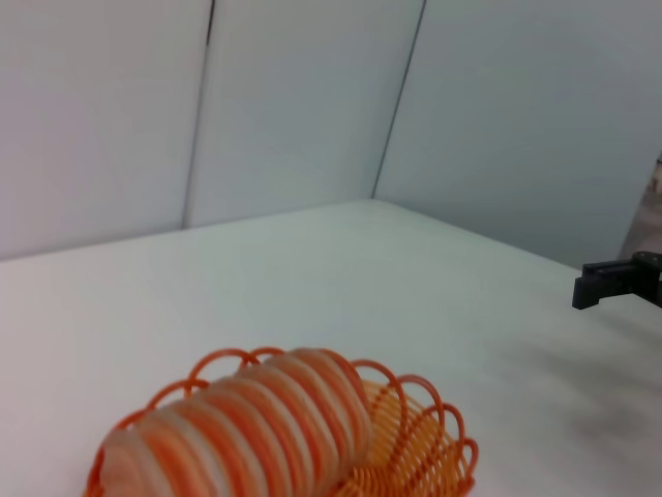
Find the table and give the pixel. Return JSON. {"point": [321, 274]}
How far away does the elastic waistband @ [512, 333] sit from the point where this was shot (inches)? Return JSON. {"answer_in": null}
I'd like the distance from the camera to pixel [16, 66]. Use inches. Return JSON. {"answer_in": 16.4}
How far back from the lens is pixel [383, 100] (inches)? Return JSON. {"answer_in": 34.1}
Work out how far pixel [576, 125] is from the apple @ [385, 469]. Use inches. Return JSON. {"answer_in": null}
